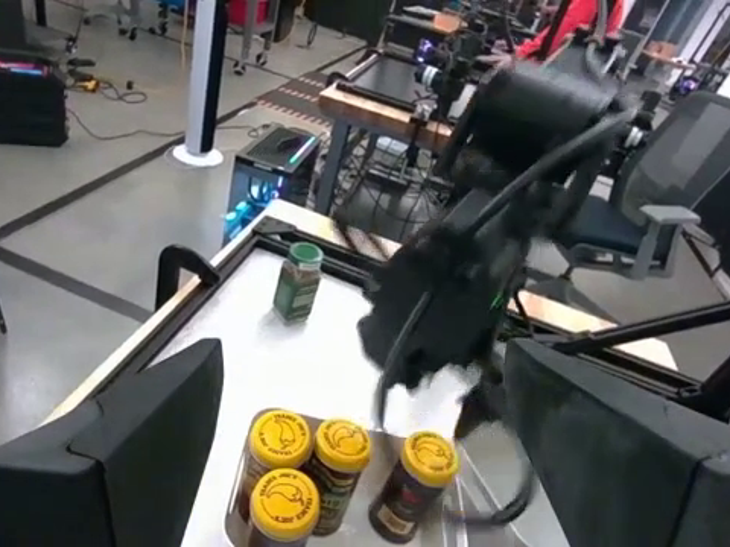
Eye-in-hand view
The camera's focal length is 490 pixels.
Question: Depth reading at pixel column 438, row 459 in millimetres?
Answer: 421 mm

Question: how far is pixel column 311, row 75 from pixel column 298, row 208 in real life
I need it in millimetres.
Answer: 4659 mm

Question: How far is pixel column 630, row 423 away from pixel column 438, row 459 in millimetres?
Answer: 374 mm

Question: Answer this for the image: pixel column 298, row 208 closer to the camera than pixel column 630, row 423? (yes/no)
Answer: No

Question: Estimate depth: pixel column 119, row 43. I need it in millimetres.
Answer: 4357 mm

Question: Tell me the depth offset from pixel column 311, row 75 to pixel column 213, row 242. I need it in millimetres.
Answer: -2895 mm

